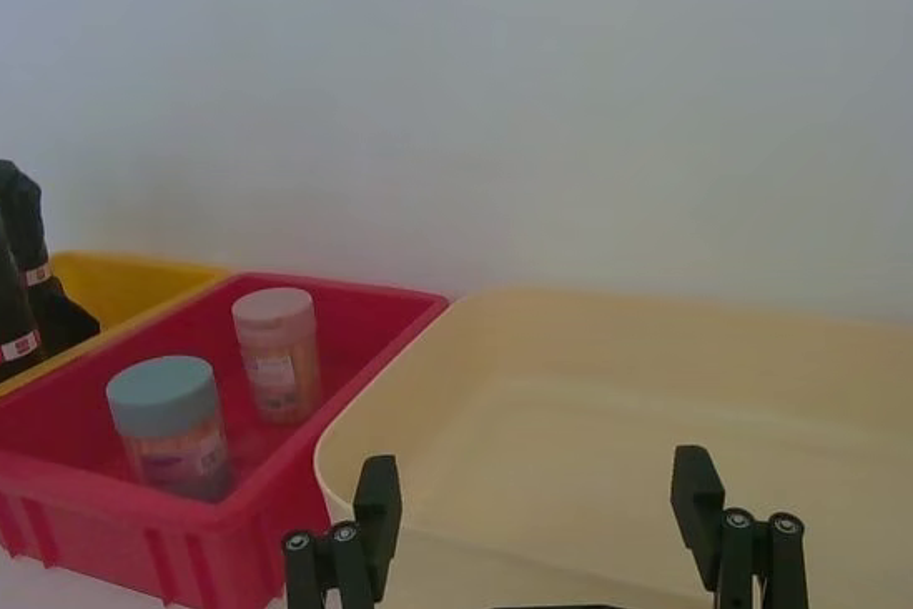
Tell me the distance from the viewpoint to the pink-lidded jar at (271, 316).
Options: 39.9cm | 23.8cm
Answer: 39.9cm
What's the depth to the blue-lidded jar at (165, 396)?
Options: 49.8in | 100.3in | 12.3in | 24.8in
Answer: 12.3in
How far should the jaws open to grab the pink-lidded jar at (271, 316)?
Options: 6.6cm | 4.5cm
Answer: 4.5cm
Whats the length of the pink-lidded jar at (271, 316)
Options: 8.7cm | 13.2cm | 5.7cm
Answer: 8.7cm
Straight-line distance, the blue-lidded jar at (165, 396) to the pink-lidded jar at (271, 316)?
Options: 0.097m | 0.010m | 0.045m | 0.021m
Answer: 0.097m
